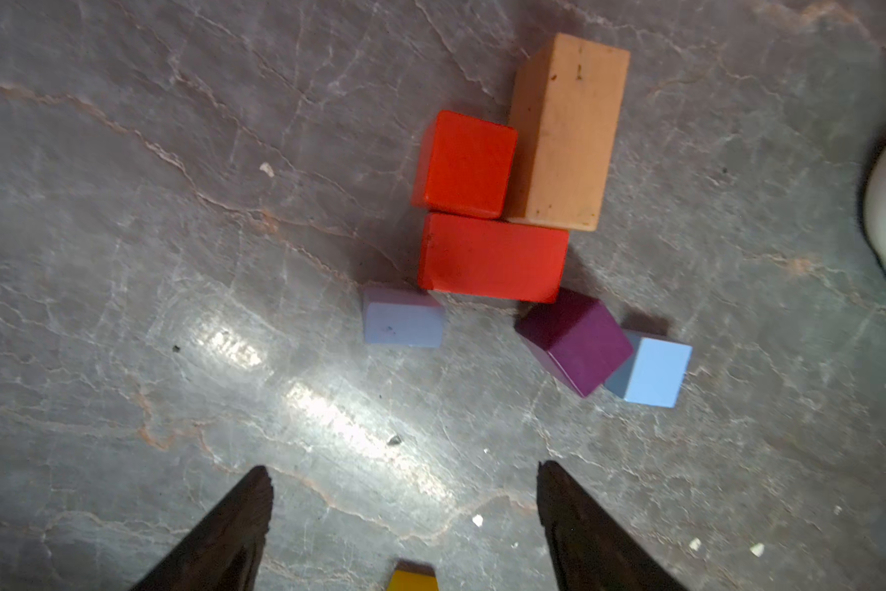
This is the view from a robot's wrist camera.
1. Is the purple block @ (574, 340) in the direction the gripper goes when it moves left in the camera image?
No
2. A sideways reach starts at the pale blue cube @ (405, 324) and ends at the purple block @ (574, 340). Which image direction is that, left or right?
Right
